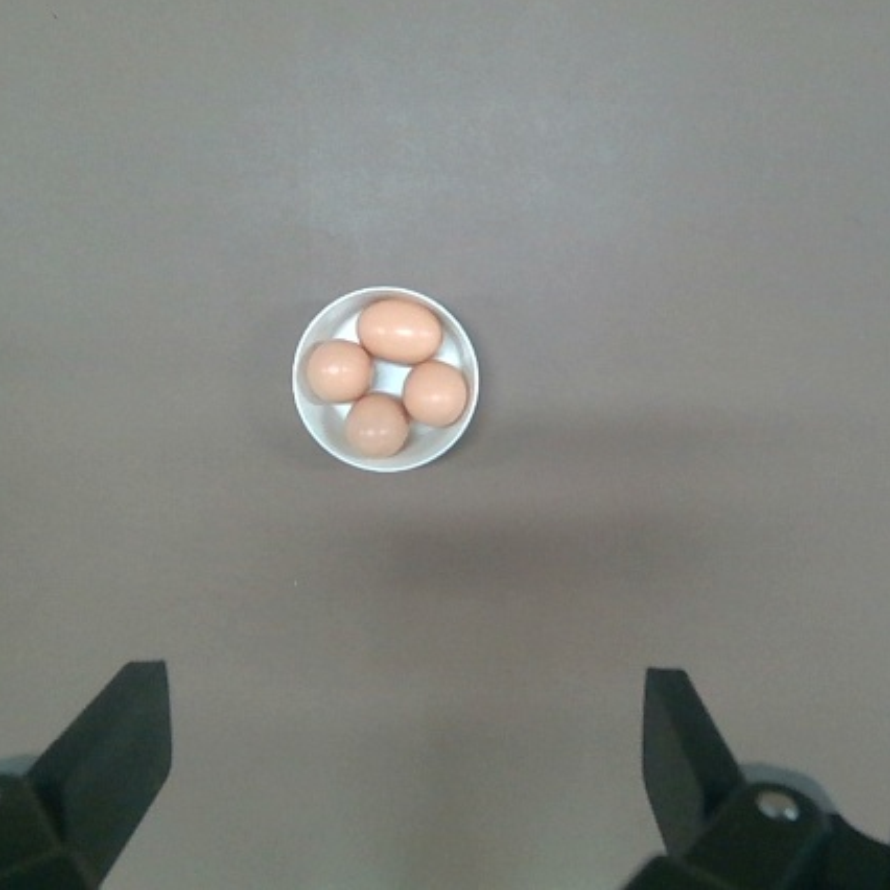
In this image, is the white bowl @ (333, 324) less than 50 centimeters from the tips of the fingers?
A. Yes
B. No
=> A
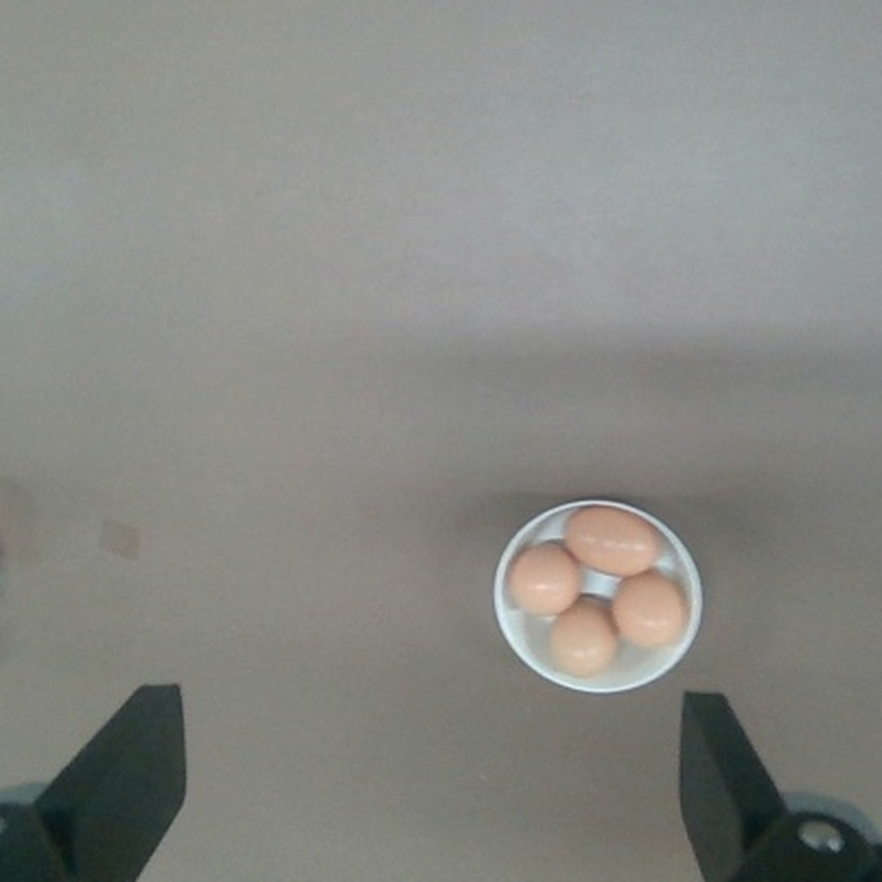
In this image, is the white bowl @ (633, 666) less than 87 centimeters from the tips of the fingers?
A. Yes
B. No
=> A
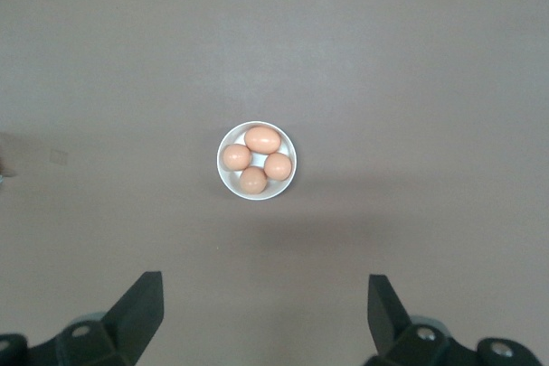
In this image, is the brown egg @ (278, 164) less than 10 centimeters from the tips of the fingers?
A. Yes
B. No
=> B
